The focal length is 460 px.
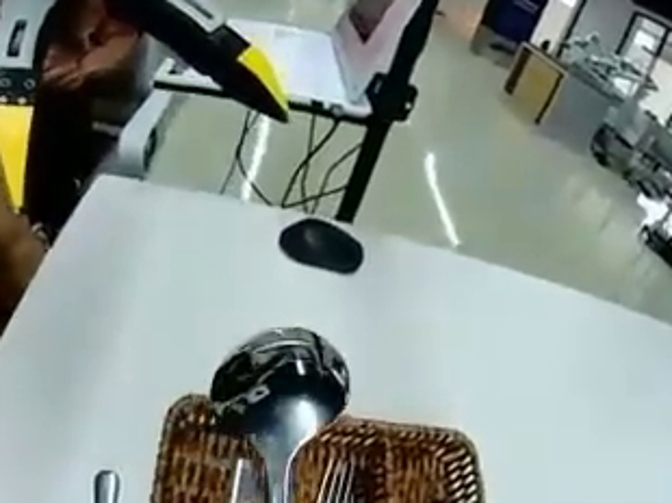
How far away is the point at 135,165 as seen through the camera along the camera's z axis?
76.1 centimetres

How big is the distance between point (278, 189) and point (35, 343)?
1785 millimetres

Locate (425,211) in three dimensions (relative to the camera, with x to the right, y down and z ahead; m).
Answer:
(0.468, -0.215, 2.362)

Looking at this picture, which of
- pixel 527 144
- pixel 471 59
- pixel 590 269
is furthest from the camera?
pixel 471 59

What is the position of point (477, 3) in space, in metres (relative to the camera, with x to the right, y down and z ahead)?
(2.003, -3.395, 5.396)

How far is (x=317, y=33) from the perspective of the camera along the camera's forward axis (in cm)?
79.3

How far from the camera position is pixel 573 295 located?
697mm

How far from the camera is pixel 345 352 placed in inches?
17.85

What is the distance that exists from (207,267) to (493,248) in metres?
2.075

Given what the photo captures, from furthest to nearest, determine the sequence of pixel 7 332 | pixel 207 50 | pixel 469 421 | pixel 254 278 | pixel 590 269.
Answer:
pixel 590 269 > pixel 254 278 > pixel 469 421 > pixel 7 332 > pixel 207 50

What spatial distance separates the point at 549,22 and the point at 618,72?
150.2cm

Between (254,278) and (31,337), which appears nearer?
(31,337)

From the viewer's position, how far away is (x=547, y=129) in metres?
4.390

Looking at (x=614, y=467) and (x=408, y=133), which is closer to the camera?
(x=614, y=467)

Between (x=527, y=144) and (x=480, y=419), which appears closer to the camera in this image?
(x=480, y=419)

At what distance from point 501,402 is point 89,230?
0.502 m

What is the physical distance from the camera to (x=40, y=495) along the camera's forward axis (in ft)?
0.817

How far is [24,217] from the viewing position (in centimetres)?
58.1

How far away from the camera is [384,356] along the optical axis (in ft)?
1.525

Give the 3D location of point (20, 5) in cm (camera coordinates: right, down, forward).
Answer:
(-15.1, -13.4, 16.9)

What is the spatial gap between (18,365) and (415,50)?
651 millimetres

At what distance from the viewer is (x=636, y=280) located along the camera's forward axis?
2.772 meters

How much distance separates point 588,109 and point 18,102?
5.177 meters
